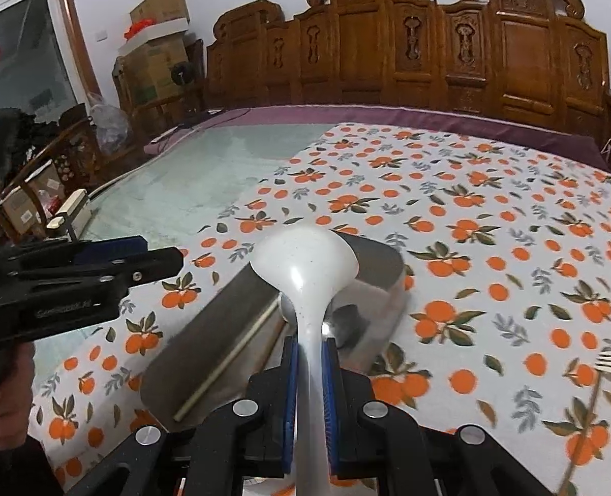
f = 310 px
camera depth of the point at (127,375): 254 millimeters.
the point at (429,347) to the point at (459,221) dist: 181 millimeters.
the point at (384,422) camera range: 69 millimeters.
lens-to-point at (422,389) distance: 201 millimeters.
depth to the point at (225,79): 1671 millimeters.
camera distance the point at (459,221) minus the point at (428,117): -656 millimeters.
